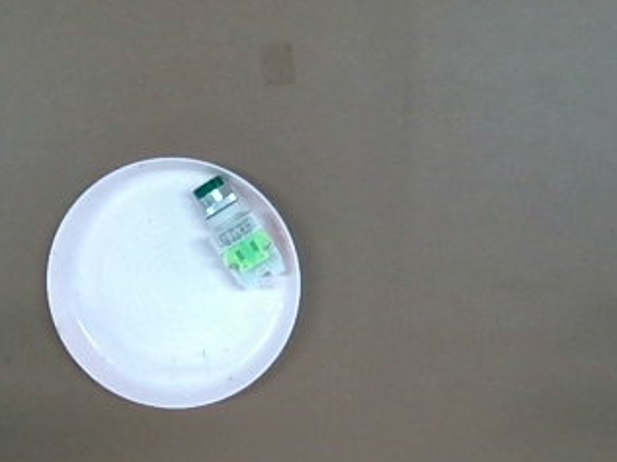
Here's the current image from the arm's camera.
Say the depth of the spot at pixel (297, 386). [m] 0.573 m.
The spot at pixel (53, 8) and the spot at pixel (502, 283): distance (m)? 0.387 m.
What is the true 3D distance from the spot at pixel (368, 264) to the spot at pixel (504, 271) (m)? 0.103 m.
What's the camera depth reading for the spot at pixel (368, 264) (m)? 0.570 m.
How much is the distance from the spot at pixel (282, 217) to the spot at pixel (198, 242) (m)? 0.065 m.
